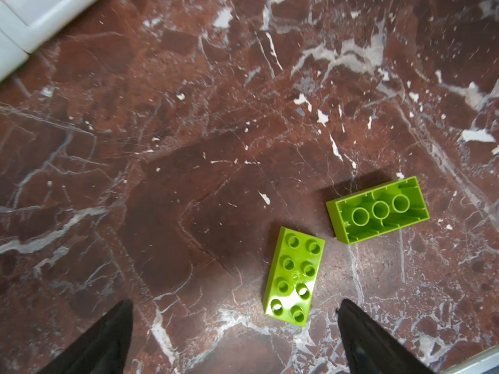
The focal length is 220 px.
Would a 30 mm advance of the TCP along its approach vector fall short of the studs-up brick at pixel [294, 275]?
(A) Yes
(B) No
A
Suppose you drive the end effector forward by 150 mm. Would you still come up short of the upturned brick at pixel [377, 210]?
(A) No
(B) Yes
A
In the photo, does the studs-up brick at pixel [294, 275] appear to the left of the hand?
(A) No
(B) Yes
A
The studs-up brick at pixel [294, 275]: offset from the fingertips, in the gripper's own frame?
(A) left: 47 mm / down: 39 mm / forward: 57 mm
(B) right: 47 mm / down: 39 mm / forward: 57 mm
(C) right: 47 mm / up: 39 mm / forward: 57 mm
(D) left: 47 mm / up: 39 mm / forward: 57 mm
B
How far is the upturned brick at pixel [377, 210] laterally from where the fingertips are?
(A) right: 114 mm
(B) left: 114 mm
A
